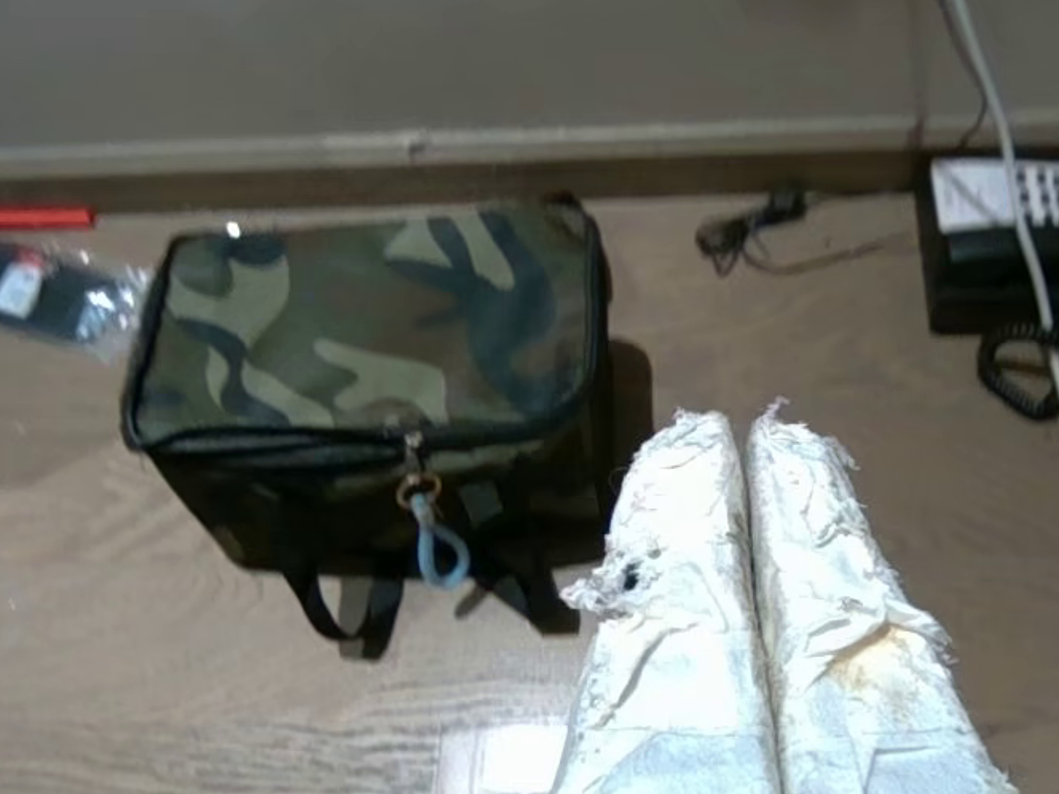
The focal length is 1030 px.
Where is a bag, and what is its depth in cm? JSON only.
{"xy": [366, 399], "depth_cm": 66.5}
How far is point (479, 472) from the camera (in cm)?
67.0
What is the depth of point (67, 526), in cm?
84.6
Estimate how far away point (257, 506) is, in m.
0.705
